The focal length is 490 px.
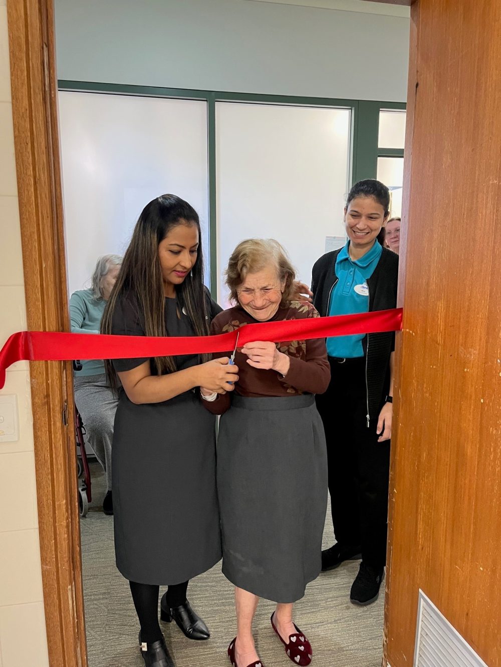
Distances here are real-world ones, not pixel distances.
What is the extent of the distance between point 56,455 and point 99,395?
69.4 inches

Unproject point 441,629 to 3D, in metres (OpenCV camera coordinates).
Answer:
(0.49, 0.76, 1.26)

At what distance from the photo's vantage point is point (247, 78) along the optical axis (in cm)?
333

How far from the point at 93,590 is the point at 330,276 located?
174 centimetres

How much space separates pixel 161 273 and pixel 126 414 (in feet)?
1.45

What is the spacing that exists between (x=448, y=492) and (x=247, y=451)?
587mm

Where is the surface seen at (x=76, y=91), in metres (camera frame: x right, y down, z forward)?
(-1.13, -1.57, 3.19)

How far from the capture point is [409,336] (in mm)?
1370

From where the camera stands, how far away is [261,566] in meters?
1.55

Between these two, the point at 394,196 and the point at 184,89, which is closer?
the point at 184,89

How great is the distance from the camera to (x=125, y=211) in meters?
3.39

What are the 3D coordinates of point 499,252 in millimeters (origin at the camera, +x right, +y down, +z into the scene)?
(504, -163, 994)

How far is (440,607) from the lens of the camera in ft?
4.15

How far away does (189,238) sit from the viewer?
57.6 inches

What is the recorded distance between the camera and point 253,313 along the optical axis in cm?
153

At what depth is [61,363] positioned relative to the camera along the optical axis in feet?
4.09

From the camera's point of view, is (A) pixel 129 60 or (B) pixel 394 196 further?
(B) pixel 394 196

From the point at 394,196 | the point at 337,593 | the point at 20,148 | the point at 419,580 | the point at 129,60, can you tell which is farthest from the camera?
the point at 394,196

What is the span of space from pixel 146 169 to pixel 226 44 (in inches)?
38.3

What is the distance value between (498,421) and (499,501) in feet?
0.56

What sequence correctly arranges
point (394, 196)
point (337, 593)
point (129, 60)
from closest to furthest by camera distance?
point (337, 593) → point (129, 60) → point (394, 196)

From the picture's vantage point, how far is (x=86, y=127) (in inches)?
128

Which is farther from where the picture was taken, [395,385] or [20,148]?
[395,385]
